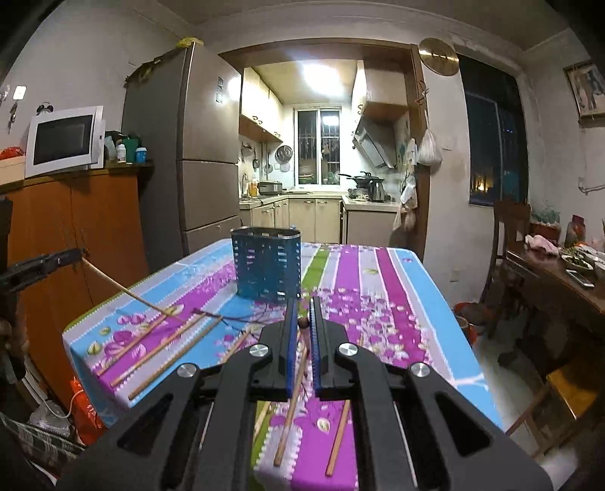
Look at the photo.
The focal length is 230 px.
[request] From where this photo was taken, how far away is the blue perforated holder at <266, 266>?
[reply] 1.4 ft
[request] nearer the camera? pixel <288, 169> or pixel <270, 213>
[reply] pixel <270, 213>
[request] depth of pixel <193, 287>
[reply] 1.7 ft
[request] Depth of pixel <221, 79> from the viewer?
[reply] 3.5 ft
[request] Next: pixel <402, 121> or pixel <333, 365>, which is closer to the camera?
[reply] pixel <333, 365>
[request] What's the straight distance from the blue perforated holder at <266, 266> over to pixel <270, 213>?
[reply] 6.9 ft
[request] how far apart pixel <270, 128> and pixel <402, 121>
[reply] 5.6 ft
